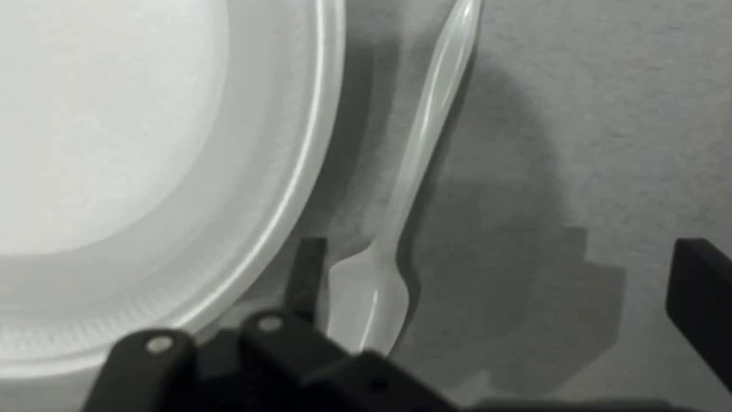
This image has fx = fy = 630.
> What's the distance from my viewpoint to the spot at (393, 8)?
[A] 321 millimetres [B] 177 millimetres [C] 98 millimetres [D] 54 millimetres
[B] 177 millimetres
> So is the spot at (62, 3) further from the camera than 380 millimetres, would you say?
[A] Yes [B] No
[B] No
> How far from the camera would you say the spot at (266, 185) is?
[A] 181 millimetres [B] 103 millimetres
[A] 181 millimetres
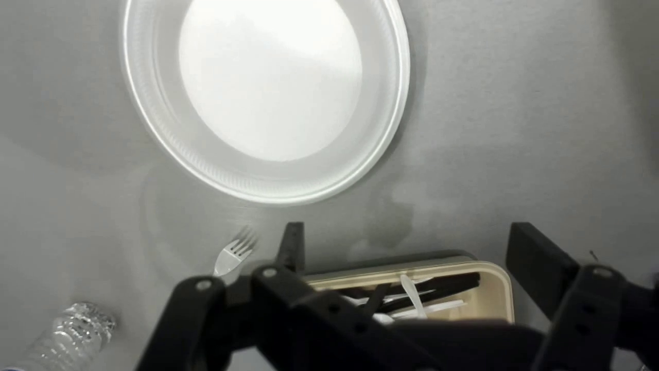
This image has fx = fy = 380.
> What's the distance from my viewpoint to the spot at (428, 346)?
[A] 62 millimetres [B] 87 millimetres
[B] 87 millimetres
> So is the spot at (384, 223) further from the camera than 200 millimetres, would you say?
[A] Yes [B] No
[A] Yes
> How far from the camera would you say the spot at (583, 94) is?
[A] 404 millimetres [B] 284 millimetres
[B] 284 millimetres
